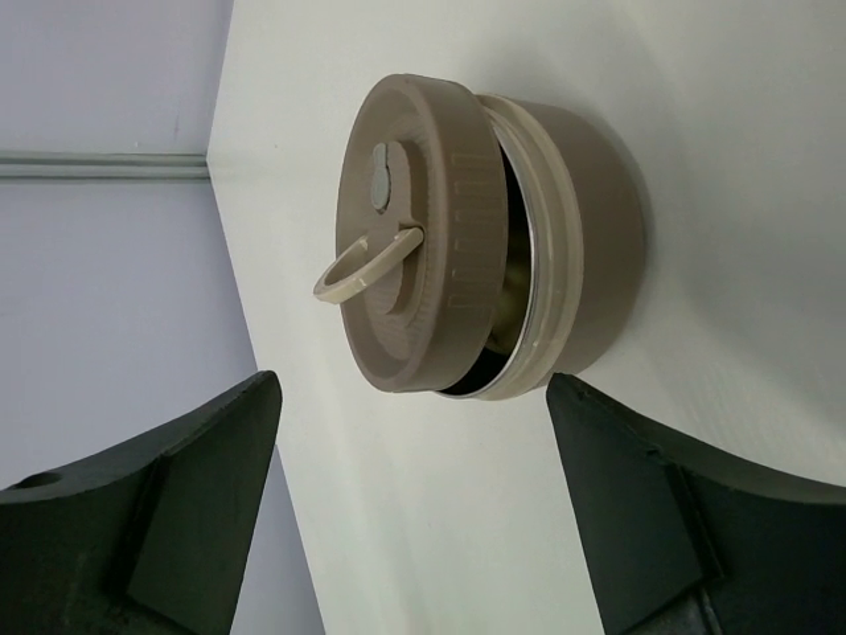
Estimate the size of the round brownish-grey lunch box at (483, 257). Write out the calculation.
Actual size: about 10.6 cm
Endpoints: (452, 395), (519, 101)
Size in the image = sqrt((519 - 452)^2 + (395 - 101)^2) = 302 px
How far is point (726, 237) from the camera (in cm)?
15.5
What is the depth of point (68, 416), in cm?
59.9
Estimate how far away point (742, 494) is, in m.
0.065
